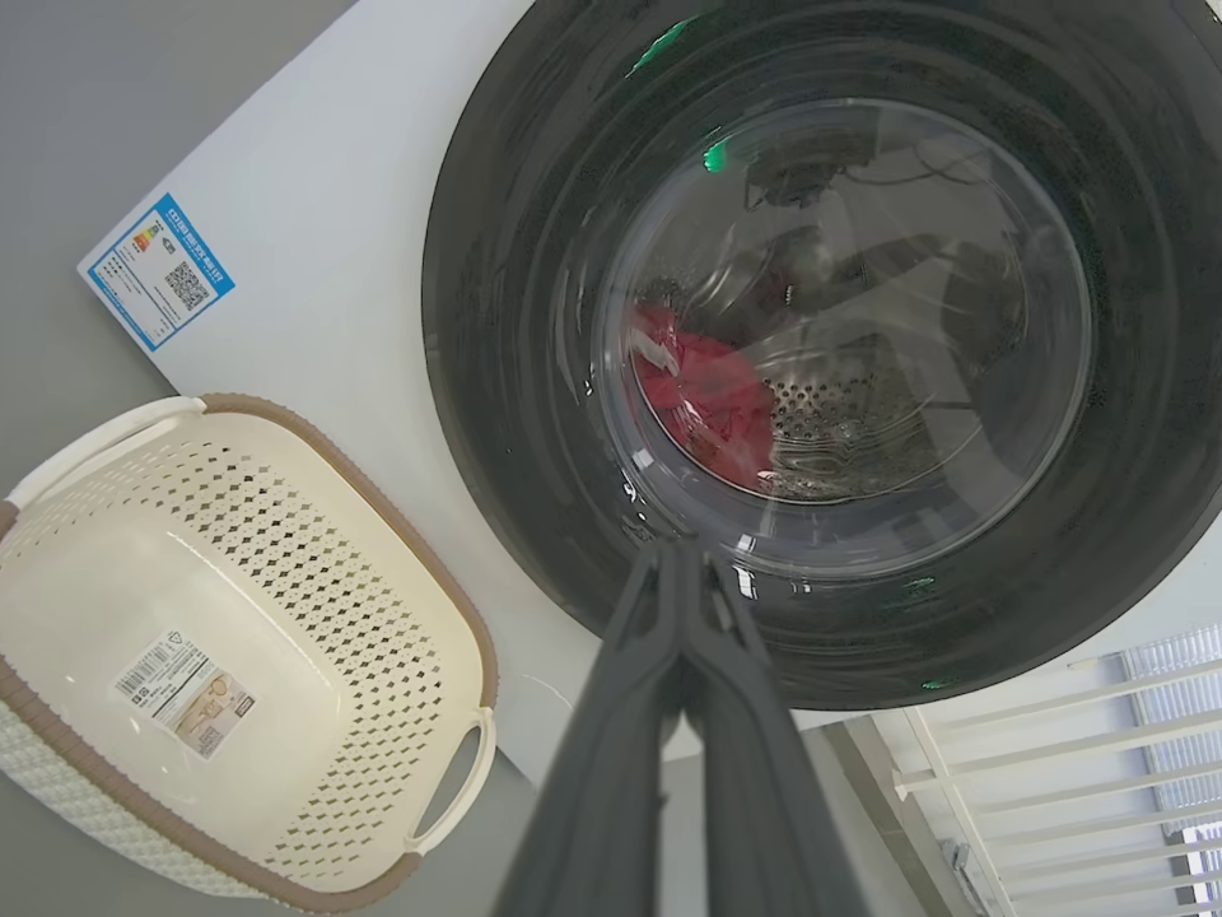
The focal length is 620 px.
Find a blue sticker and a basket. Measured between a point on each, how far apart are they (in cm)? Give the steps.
Blue sticker: pixel (158, 275), depth: about 39.5 cm
Basket: pixel (209, 660), depth: about 40.9 cm
Offset across the image: about 25.9 cm
Depth offset = 40.9 - 39.5 = 1.4 cm
Distance = sqrt(offset across the image^2 + depth offset^2) = sqrt(25.9^2 + 1.4^2) = 25.9 cm
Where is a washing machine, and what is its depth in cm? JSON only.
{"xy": [938, 297], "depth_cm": 37.1}
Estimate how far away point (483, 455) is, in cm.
38.0
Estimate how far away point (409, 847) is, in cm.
35.6
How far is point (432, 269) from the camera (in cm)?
33.5
